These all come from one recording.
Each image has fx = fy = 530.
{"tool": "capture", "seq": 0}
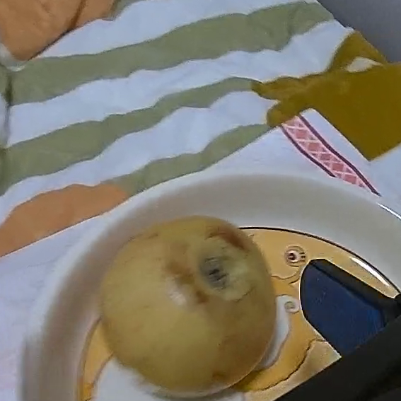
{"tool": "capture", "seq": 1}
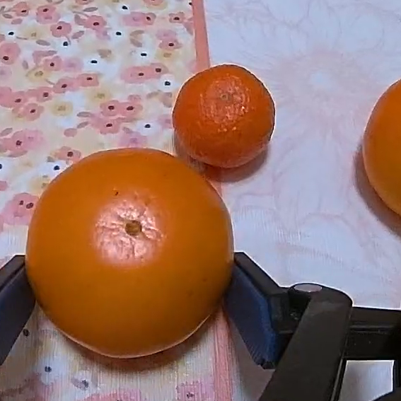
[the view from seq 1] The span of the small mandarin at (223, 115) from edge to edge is 36 millimeters.
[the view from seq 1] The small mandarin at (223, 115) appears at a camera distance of 174 millimeters.
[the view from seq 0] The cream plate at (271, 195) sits 256 millimeters from the camera.
